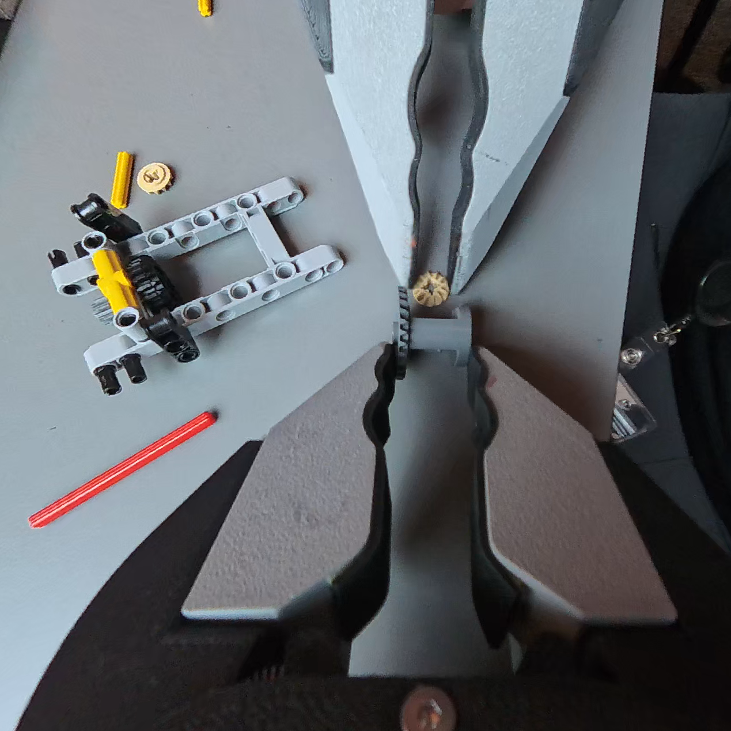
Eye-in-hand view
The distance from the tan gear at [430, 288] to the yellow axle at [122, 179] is 12.6 cm.
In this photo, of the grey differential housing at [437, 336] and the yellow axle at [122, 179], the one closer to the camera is the grey differential housing.
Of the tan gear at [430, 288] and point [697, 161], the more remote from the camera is point [697, 161].
